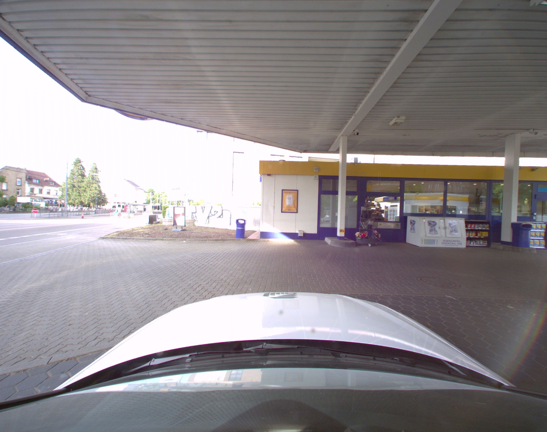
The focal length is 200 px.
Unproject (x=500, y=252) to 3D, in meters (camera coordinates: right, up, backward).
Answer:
(8.17, -1.35, -7.51)

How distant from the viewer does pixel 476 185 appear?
34.1 ft

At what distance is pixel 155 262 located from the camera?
605 cm

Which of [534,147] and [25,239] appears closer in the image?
[534,147]

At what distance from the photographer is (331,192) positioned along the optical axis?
930 cm

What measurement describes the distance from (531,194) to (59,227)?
3060 centimetres

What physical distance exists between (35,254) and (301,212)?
10.3m

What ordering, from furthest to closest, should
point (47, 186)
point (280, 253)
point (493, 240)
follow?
point (47, 186) > point (493, 240) > point (280, 253)

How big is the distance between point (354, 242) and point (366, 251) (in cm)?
78

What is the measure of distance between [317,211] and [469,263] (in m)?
5.28

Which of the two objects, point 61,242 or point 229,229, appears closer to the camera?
point 61,242

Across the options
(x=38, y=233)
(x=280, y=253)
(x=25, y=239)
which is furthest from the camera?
(x=38, y=233)

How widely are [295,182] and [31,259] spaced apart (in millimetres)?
9745

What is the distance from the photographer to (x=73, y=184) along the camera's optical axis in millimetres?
62573

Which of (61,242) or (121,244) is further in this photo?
(61,242)

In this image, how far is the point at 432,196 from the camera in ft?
45.1

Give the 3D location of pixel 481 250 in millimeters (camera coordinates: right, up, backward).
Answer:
(7690, -1338, -7698)

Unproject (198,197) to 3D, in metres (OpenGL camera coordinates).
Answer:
(-14.79, 3.21, -38.55)

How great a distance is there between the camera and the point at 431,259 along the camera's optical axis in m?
6.39

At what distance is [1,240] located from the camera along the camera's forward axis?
10.4 metres

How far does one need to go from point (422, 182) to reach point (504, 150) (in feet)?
9.68

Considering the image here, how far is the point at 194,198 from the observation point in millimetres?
38237

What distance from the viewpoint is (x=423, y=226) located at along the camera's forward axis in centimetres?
830
